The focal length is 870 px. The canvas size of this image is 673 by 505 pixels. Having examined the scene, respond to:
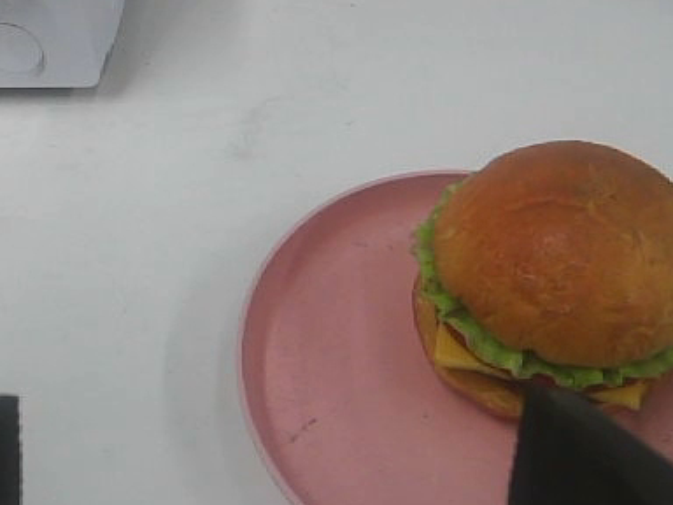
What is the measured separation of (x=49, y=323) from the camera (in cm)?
42.3

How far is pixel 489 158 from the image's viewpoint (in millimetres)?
504

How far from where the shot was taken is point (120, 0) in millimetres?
556

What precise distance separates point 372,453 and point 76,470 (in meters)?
0.13

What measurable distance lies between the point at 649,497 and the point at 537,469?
2.4 centimetres

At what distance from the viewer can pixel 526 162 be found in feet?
1.18

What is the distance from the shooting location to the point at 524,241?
0.34 m

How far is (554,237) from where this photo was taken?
33.5 cm

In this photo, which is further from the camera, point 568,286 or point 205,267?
point 205,267

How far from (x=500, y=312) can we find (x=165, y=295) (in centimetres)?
17.6

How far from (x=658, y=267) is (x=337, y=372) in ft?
0.48

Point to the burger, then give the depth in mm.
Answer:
(565, 270), 331 mm

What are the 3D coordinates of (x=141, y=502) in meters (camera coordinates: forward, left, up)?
(0.367, 0.082, -0.105)

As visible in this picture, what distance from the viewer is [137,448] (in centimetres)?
38.3

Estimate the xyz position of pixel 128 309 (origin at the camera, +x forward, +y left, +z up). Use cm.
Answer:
(42.9, 10.3, -2.8)

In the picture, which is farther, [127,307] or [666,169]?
[666,169]

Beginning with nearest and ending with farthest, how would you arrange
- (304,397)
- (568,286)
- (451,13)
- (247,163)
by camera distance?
(568,286) → (304,397) → (247,163) → (451,13)

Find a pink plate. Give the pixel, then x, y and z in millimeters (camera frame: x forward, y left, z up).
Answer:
(337, 386), at (398, 0, -60)

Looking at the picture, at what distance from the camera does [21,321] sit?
1.389 feet
